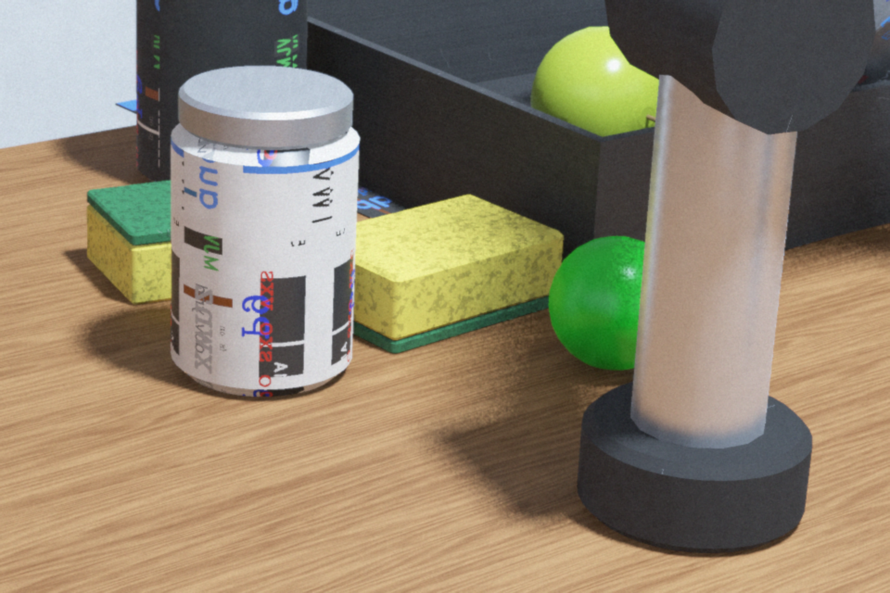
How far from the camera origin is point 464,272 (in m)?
0.97

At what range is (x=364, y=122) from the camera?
3.747 feet

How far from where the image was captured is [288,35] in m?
1.11

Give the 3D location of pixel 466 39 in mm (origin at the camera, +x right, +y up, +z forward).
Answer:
(13, 152, 1316)

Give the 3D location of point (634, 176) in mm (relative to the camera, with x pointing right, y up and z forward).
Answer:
(86, 55, 1016)

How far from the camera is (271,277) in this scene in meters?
0.88

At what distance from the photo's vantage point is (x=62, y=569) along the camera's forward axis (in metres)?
0.77

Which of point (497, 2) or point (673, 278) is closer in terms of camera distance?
point (673, 278)

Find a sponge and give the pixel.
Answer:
(449, 271)

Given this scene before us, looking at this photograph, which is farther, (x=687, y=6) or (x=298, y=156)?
(x=298, y=156)

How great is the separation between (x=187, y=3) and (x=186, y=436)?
292 millimetres

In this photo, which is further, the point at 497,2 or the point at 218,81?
the point at 497,2

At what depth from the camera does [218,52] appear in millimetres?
1091

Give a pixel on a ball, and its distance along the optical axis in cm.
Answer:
(600, 301), 91.8 cm

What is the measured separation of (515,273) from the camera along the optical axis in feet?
3.25

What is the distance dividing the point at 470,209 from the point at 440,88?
0.09m

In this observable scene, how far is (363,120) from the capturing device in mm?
1142

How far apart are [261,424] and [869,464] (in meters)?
0.24

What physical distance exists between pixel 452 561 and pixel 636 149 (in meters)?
0.29
